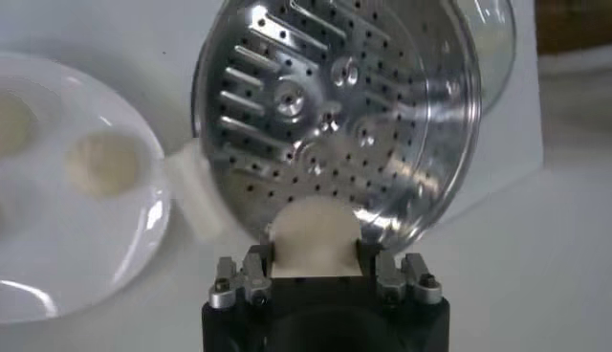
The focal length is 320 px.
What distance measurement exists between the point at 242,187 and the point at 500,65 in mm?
592

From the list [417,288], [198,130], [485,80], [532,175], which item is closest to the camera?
[417,288]

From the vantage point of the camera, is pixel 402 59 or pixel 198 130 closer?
pixel 198 130

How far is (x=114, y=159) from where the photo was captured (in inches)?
16.08

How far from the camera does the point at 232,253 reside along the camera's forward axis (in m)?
0.501

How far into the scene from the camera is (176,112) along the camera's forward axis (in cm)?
43.5

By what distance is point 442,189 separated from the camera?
1.169ft

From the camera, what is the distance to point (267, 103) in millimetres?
332

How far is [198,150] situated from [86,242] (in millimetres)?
280

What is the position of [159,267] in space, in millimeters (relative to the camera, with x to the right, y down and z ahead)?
(-220, 126, 463)

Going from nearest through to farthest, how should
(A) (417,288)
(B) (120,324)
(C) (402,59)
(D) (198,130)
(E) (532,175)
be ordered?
(A) (417,288) → (D) (198,130) → (C) (402,59) → (B) (120,324) → (E) (532,175)

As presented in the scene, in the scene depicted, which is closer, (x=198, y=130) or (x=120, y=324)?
(x=198, y=130)

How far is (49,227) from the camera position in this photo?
40.1 cm

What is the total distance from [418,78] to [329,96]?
126 mm

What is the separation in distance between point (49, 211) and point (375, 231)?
412mm

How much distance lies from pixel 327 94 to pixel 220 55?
0.121m

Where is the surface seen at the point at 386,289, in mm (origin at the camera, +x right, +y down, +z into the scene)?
(39, 54, 158)

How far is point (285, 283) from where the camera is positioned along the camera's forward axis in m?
0.173

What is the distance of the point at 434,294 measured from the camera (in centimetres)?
15.6

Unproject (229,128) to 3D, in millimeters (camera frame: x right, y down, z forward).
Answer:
(-81, -54, 321)

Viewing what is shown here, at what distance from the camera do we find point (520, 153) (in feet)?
2.352

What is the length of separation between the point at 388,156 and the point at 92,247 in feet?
1.353

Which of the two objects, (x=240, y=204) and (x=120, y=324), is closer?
(x=240, y=204)
